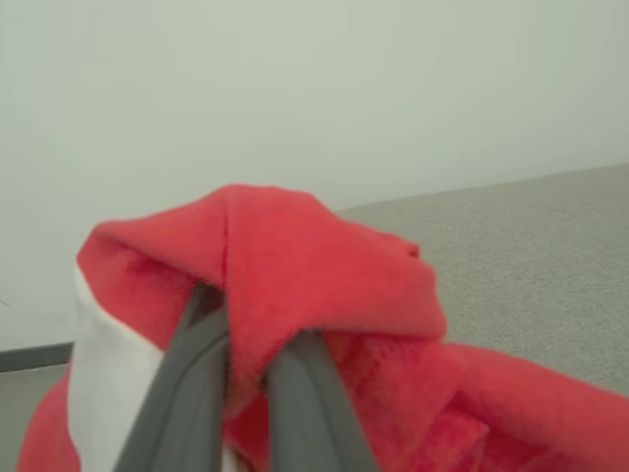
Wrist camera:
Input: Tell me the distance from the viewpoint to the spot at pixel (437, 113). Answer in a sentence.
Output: The range from the camera to the spot at pixel (437, 113) is 81.2 centimetres.
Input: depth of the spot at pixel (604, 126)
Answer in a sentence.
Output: The camera depth at the spot at pixel (604, 126) is 85.5 centimetres.
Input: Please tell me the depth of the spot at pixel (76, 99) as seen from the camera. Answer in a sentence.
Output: Along the camera's viewing axis, the spot at pixel (76, 99) is 72.7 centimetres out.
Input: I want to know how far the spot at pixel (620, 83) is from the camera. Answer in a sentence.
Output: The spot at pixel (620, 83) appears at a camera distance of 82.7 centimetres.
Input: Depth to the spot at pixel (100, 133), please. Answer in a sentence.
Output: From where the picture was taken, the spot at pixel (100, 133) is about 75.5 centimetres away.
